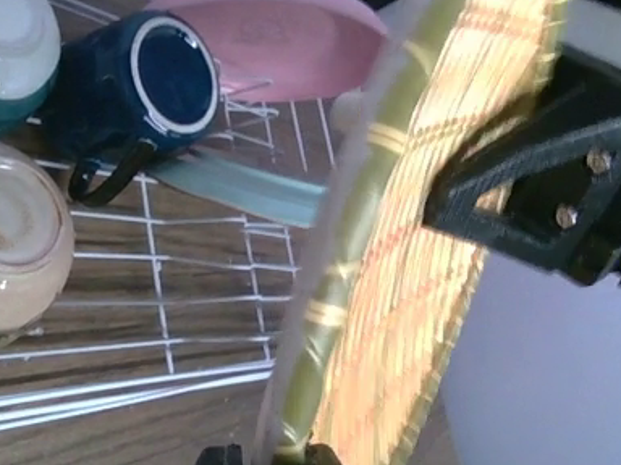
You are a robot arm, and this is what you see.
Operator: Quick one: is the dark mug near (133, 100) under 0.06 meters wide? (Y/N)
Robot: N
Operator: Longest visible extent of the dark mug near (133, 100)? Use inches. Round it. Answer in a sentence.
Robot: The estimate for the length of the dark mug near (133, 100) is 5 inches.
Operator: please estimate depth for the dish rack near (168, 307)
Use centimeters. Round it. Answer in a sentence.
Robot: The range from the camera to the dish rack near (168, 307) is 48 centimeters.
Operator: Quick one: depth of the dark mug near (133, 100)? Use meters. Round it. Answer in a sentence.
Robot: Relative to the camera, the dark mug near (133, 100) sits at a depth of 0.36 meters.
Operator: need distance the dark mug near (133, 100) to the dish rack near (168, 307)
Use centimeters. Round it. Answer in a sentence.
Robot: The dark mug near (133, 100) and the dish rack near (168, 307) sit about 17 centimeters from each other.
